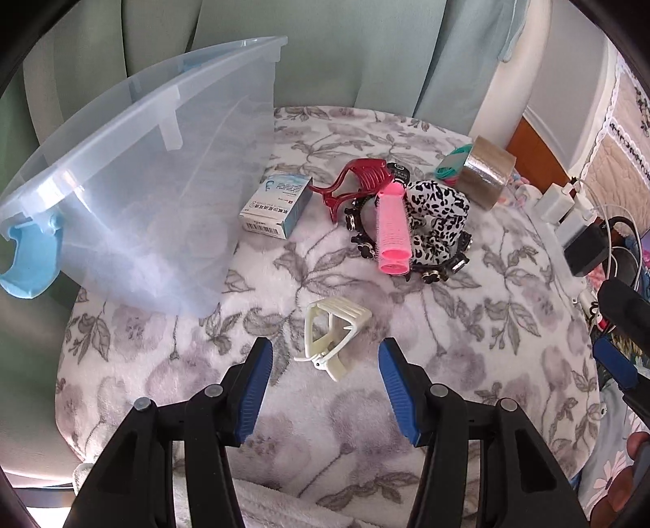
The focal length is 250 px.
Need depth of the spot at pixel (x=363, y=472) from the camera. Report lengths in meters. 0.13 m.
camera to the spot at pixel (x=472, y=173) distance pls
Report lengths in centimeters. Looks like 23 cm.
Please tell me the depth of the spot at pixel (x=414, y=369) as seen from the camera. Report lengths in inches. Approximately 4 in.
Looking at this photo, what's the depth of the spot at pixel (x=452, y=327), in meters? 0.19 m.
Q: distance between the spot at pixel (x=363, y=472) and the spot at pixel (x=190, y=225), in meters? Somewhere around 0.20 m.
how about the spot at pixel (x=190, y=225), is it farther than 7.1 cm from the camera yes
